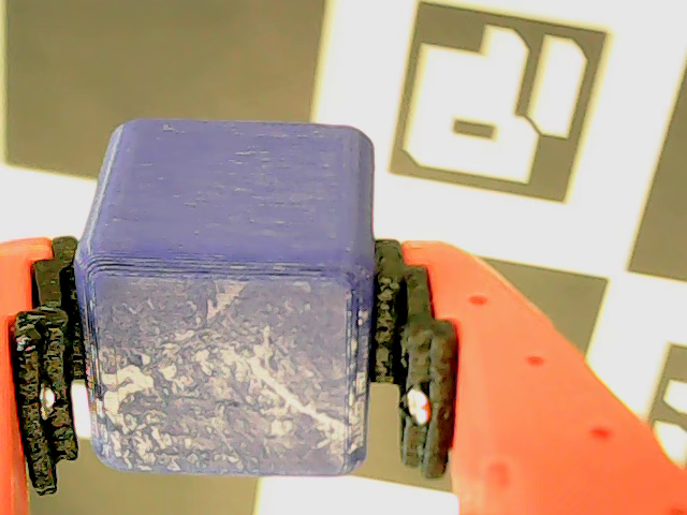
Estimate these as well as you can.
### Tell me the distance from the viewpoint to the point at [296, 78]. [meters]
About 0.105m

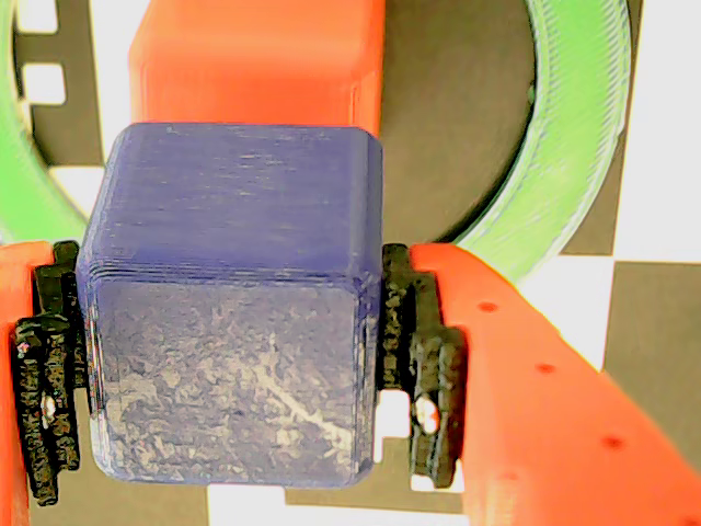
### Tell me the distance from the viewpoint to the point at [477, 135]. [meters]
About 0.073m

